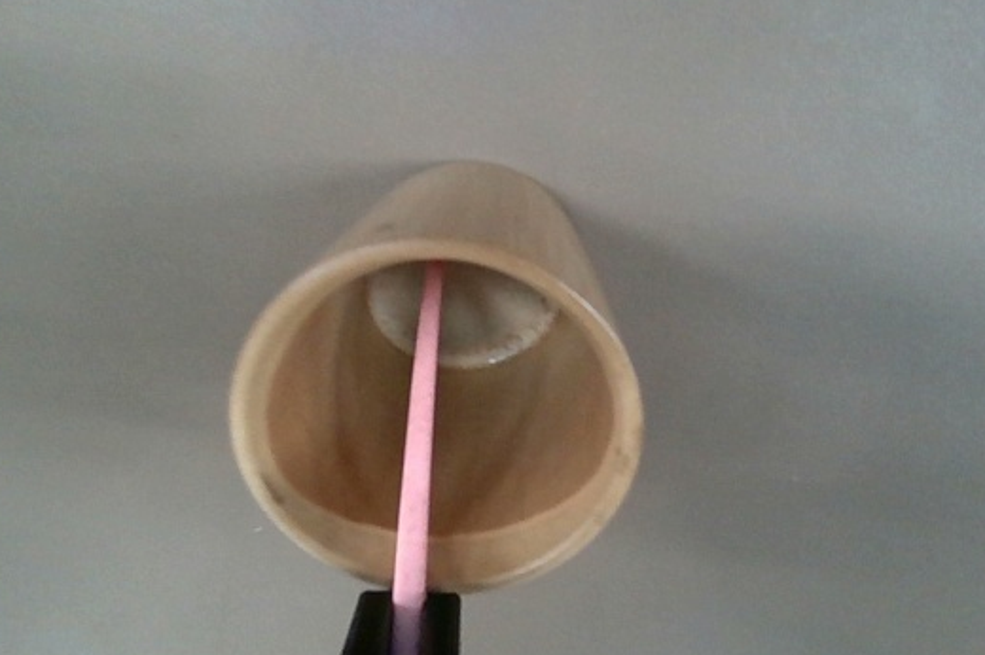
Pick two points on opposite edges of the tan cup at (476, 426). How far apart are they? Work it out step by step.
Physical size ≈ 7.8 cm
Opposite edges: (322, 260), (584, 543)
Size in pixels = √((584 − 322)² + (543 − 260)²) = 386 px
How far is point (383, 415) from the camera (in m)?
0.222
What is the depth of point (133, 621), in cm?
33.7
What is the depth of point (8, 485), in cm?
31.3
